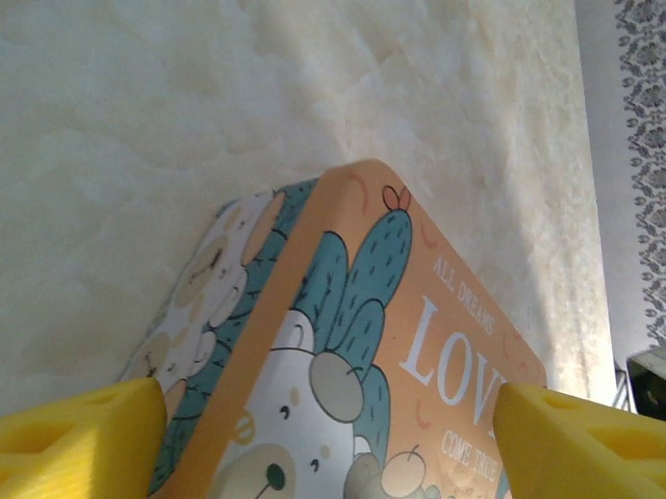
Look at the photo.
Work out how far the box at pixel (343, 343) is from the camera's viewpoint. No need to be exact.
about 10cm

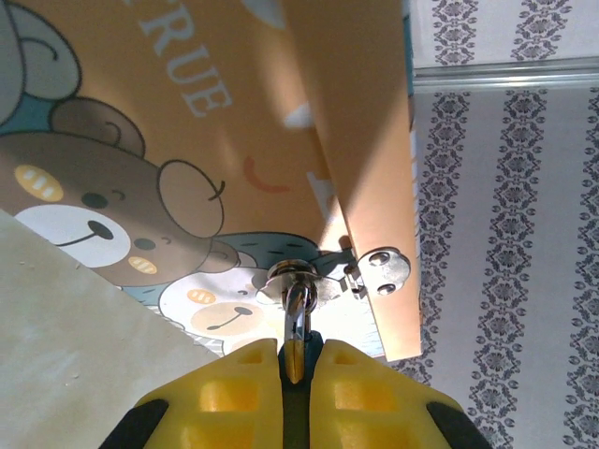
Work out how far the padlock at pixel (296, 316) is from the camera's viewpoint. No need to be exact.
about 8cm

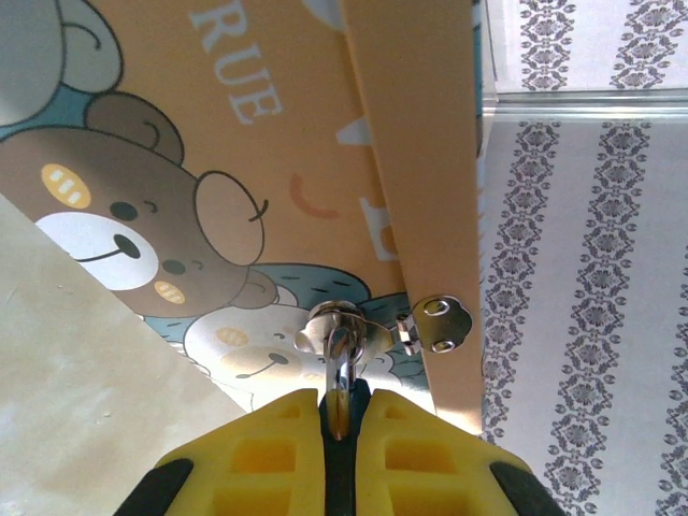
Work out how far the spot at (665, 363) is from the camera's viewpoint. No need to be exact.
about 59cm

